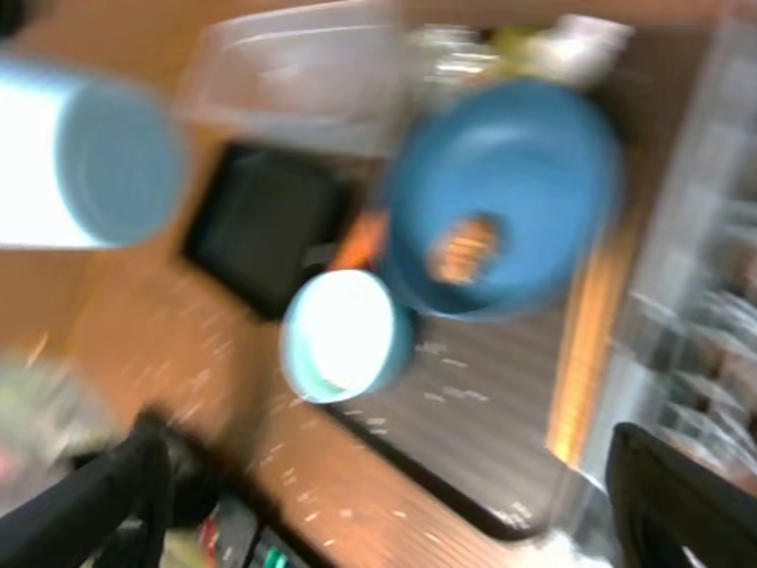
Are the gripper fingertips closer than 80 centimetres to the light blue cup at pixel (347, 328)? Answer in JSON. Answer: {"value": true}
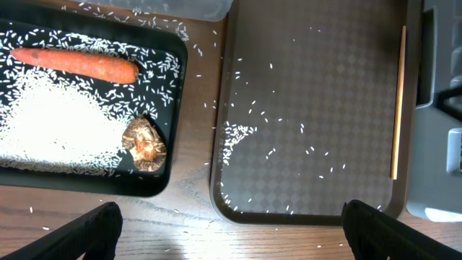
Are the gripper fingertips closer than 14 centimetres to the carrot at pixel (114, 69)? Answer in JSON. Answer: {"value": false}
